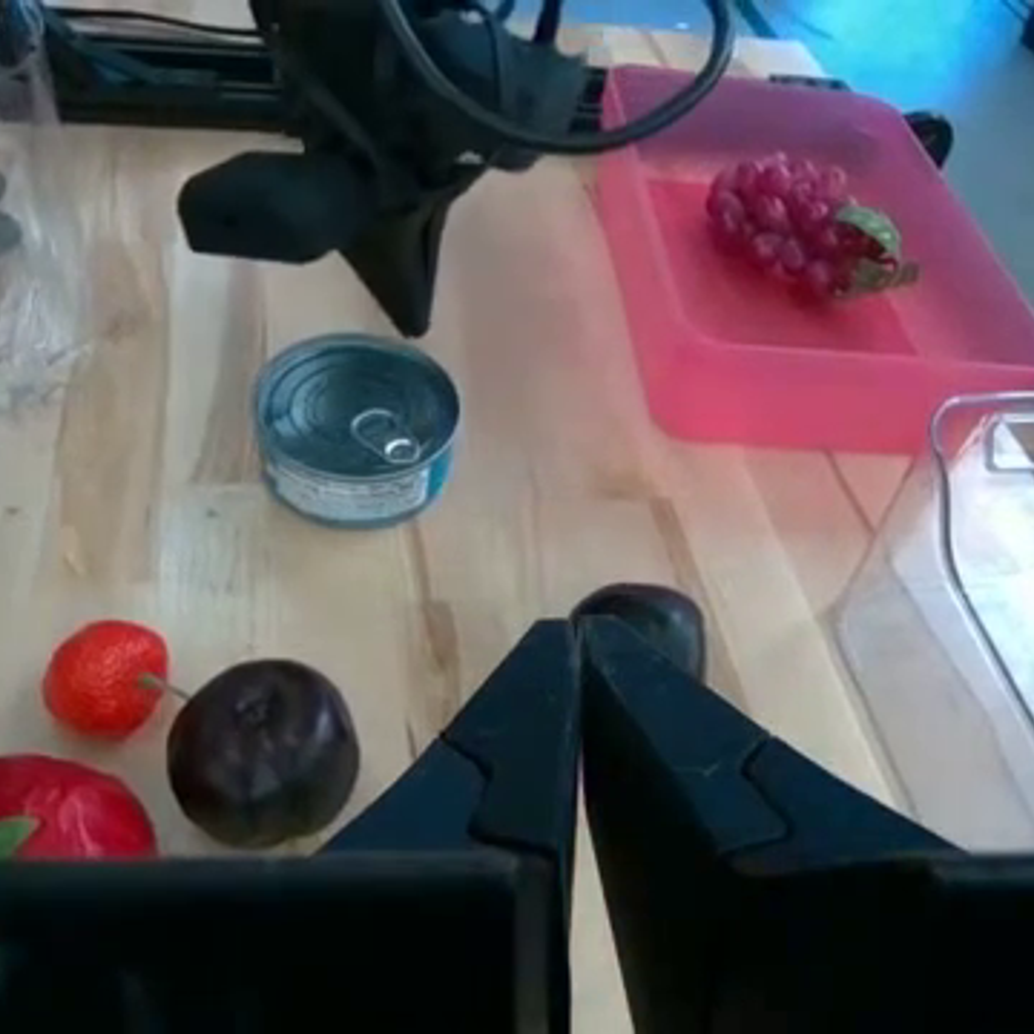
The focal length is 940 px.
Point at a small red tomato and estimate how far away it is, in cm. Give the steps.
Location: (107, 676)
Edges: (86, 737), (121, 621)
Size in pixels = √((121 − 86)² + (737 − 621)²) = 121 px
Actual size ≈ 3.8 cm
Distance = focal length × actual size ÷ size in pixels = 940 × 3.8 ÷ 121 = 29.5 cm
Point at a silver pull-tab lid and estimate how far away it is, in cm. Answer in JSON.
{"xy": [357, 432], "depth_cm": 37.8}
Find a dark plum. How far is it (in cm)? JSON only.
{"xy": [262, 751], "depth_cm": 26.9}
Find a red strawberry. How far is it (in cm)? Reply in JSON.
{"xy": [18, 814], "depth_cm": 23.5}
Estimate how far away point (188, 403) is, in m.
0.42
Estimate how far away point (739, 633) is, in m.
0.38
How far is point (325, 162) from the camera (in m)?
0.34
